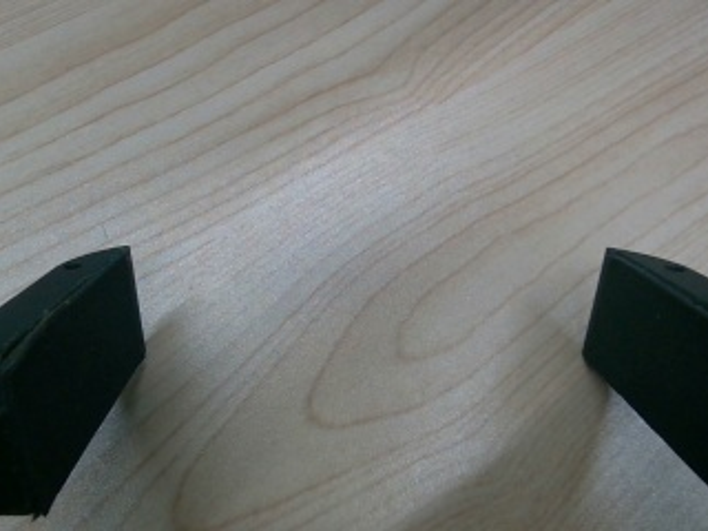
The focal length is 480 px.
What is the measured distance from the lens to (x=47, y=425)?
0.063 m

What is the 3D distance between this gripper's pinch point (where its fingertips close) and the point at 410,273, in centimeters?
1.7

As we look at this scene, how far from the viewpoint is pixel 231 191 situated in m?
0.132

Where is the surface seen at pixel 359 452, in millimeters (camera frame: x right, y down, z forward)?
(1, 41, 105)

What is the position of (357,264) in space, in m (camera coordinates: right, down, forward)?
(0.001, 0.000, 0.124)

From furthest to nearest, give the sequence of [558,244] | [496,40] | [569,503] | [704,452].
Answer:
[496,40] → [558,244] → [569,503] → [704,452]

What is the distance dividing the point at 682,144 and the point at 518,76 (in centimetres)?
5.2

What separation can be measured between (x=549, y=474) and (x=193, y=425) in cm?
7.8

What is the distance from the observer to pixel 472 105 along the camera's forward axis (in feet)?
0.495

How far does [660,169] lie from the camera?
5.69 inches

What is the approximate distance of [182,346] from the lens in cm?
11.2

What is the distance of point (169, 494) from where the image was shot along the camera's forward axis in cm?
9.8

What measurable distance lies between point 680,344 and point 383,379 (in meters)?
0.058

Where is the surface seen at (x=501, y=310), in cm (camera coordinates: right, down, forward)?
(3.6, 1.1, 12.2)

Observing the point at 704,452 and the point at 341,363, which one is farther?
the point at 341,363

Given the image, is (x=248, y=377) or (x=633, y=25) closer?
(x=248, y=377)

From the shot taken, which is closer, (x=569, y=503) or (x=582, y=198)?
(x=569, y=503)

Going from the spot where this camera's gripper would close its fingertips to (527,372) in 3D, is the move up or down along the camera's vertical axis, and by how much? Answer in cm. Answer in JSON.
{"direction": "down", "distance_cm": 2.3}

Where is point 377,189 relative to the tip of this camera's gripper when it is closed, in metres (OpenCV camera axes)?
(0.003, -0.023, 0.023)

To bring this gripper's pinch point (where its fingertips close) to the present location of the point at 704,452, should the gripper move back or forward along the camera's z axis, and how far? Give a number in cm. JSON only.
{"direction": "back", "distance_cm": 3.7}

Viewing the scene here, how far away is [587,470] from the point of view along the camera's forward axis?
10.7cm

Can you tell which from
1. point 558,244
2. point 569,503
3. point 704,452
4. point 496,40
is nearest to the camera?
point 704,452

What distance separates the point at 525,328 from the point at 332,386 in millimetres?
49

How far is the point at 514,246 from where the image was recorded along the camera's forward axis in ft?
0.426

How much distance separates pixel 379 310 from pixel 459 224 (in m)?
0.034

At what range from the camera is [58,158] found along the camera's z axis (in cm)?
13.2

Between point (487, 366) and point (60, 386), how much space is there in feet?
0.291
